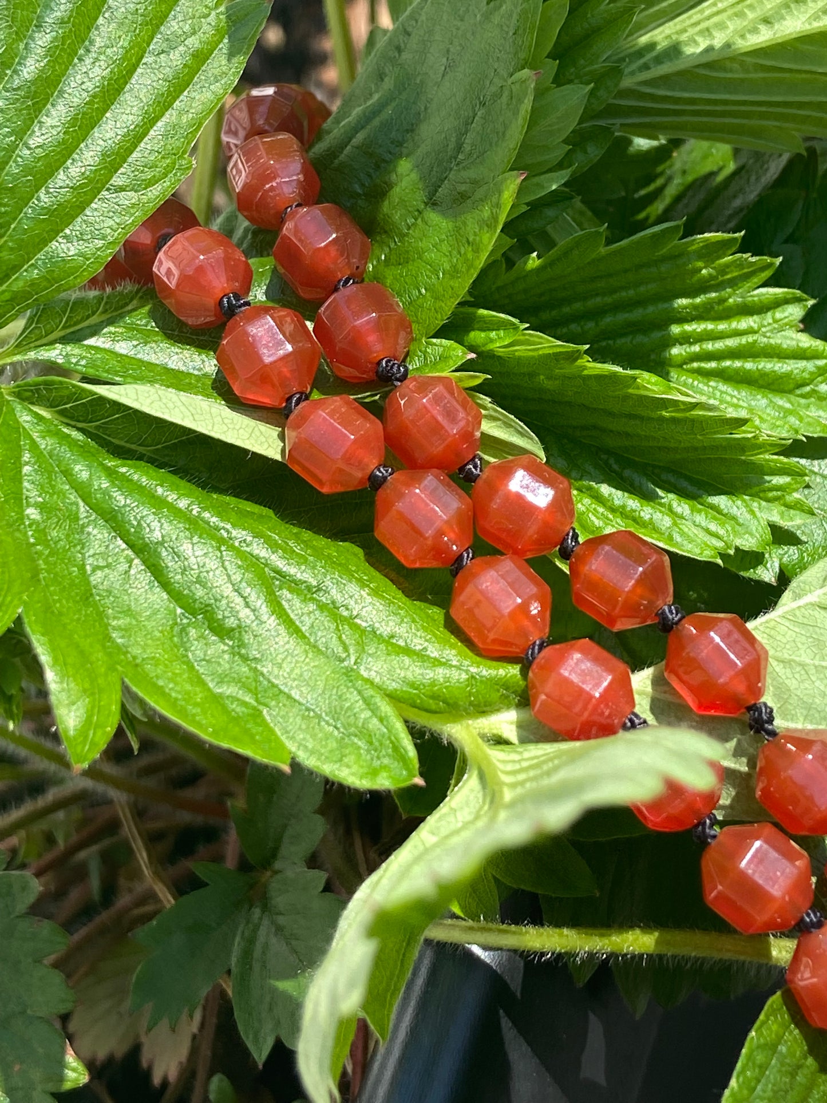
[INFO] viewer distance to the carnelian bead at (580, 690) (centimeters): 14
